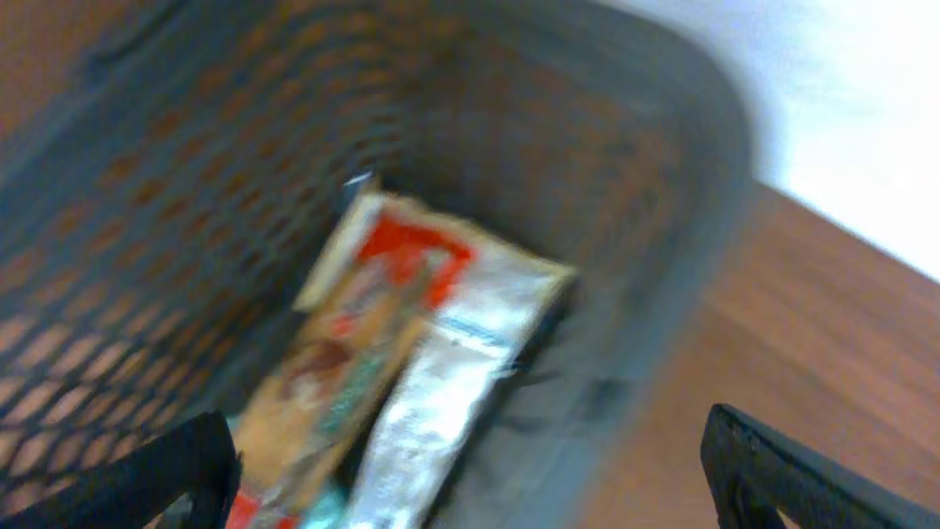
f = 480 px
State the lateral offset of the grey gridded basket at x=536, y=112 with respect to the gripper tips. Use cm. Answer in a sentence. To line the gripper up with the grey gridded basket, it needs to move 4.3 centimeters to the right.
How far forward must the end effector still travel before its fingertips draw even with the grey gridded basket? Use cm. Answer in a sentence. For the fingertips to be even with the grey gridded basket, the arm must advance 25.8 centimeters.
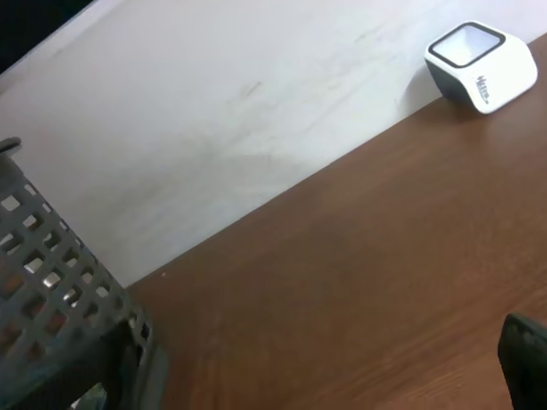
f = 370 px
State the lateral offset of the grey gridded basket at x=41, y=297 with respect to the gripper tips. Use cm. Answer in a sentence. To line the gripper up with the grey gridded basket, it needs to move 25.8 centimeters to the left.
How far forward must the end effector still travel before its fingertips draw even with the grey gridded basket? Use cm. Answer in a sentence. For the fingertips to be even with the grey gridded basket, the arm must advance 19.5 centimeters.
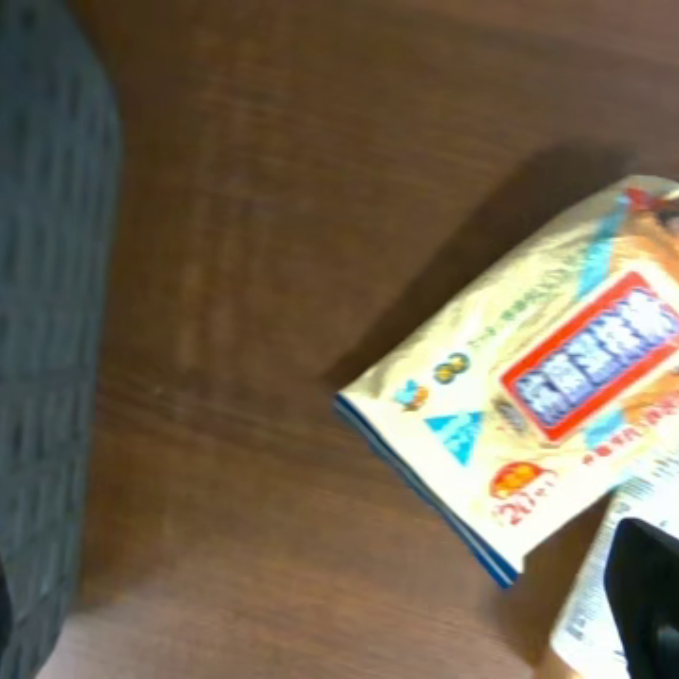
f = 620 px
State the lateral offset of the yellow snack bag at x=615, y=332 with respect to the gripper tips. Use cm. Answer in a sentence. To line the gripper up with the yellow snack bag, it needs to move 14.7 centimeters to the right.
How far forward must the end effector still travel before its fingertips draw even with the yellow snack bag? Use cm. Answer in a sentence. For the fingertips to be even with the yellow snack bag, the arm must advance 19.5 centimeters.
